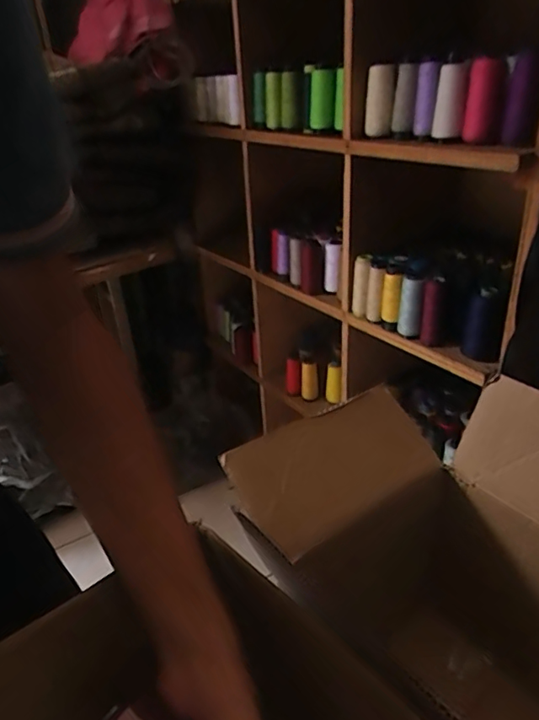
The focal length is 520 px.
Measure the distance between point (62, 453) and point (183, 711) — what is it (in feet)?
0.564

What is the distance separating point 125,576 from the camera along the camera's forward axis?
0.337 m

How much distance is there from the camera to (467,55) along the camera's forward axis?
0.686m

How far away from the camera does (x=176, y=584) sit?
330 mm

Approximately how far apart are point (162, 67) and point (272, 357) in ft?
2.488

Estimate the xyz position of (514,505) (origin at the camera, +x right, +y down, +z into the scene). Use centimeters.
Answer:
(23.5, 13.9, 50.4)

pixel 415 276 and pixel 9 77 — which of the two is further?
pixel 415 276

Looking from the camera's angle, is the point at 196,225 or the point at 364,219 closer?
the point at 364,219

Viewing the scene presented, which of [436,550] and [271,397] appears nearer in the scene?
[436,550]

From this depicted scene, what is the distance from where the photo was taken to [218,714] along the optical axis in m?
0.298

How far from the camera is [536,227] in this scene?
66.8 cm

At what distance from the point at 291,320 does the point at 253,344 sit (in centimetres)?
19.6

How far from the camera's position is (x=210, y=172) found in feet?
4.374

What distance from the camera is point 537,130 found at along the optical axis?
627 millimetres

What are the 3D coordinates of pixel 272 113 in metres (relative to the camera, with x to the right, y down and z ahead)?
(0.006, -0.489, 1.041)

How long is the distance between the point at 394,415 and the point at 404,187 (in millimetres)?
425

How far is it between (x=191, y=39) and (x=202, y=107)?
0.142m

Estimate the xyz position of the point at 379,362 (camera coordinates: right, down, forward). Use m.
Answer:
(0.241, 0.006, 1.150)

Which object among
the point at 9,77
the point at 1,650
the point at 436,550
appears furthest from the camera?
the point at 436,550

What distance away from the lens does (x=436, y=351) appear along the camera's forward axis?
34.51 inches

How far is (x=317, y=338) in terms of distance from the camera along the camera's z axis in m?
1.292

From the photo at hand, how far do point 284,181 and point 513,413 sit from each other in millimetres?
733

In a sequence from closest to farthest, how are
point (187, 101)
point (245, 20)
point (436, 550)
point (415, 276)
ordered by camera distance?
1. point (436, 550)
2. point (415, 276)
3. point (245, 20)
4. point (187, 101)
